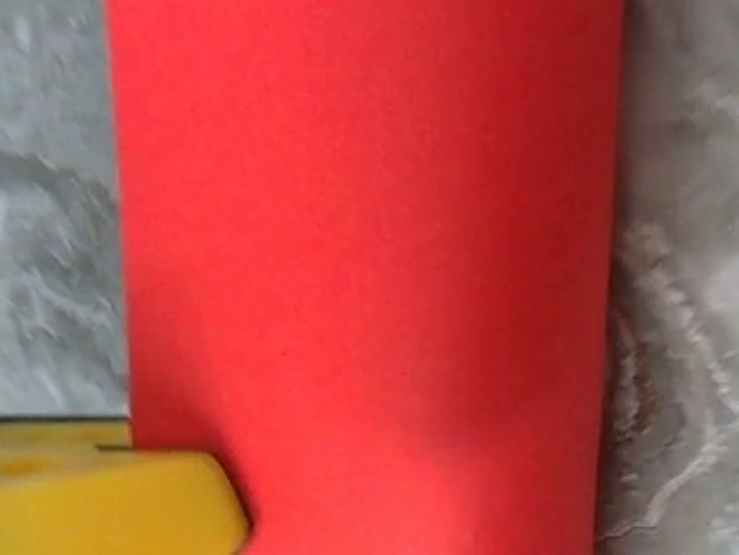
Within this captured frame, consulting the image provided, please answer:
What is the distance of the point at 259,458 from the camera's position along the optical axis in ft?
0.45

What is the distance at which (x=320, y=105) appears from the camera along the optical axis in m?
0.12

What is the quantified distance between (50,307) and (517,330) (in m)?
0.23

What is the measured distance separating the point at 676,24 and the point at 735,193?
0.072 ft

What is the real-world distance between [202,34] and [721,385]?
83 mm

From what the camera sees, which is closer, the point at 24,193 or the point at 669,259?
the point at 669,259

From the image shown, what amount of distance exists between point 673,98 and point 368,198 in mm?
40

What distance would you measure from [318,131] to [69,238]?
188mm

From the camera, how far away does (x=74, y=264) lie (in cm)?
28.8

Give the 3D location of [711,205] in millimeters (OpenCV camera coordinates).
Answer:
(42, -9, 111)

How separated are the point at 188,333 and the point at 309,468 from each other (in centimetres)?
2.8

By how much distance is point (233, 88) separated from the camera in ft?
0.42

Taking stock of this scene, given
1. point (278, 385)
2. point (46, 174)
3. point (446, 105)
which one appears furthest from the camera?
point (46, 174)

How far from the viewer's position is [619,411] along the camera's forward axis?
0.13 metres

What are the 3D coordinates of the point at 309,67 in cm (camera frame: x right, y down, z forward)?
(-0.7, -2.6, 11.9)

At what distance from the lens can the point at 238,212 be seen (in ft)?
0.43

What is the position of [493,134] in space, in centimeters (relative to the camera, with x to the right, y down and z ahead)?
(1.5, -1.7, 10.9)

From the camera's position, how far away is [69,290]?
0.29 m

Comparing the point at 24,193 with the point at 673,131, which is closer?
the point at 673,131

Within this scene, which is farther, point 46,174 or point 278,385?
point 46,174

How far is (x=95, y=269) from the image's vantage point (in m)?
0.28

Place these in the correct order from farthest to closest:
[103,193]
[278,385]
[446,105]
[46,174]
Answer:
[46,174]
[103,193]
[278,385]
[446,105]

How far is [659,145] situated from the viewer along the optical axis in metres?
0.12
